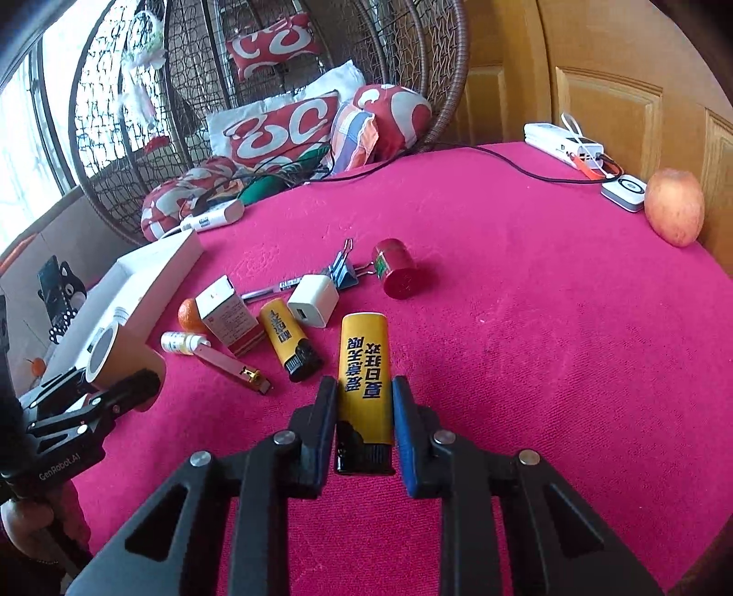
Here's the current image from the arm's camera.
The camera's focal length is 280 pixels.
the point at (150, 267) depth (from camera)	0.40 m
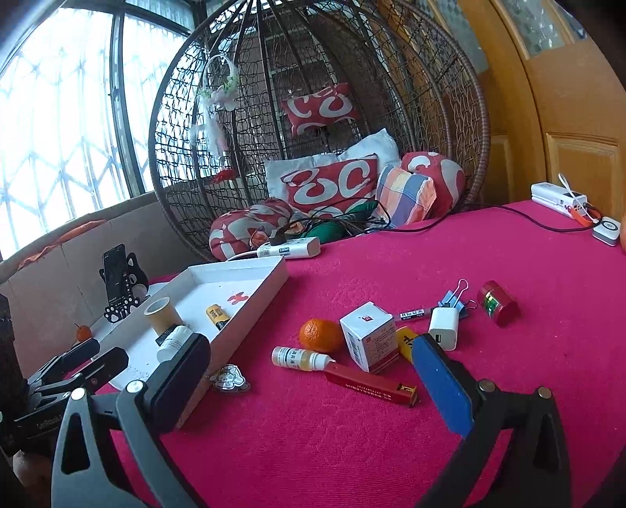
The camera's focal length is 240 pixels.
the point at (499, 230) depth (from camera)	0.32 m
